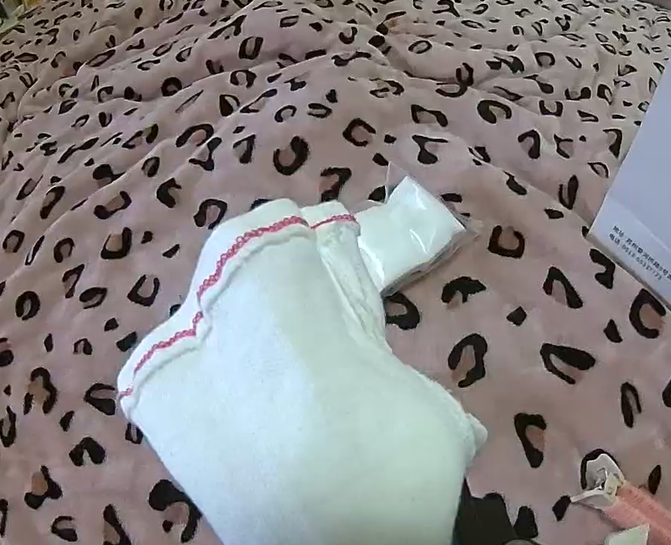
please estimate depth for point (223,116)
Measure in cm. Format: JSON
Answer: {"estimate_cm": 46.2}
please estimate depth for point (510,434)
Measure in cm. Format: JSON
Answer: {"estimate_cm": 26.5}
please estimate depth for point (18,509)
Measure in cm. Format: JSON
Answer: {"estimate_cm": 26.4}
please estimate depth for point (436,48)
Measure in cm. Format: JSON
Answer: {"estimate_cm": 47.8}
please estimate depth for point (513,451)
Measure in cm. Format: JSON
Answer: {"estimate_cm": 25.9}
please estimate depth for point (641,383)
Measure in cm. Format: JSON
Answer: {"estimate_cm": 27.0}
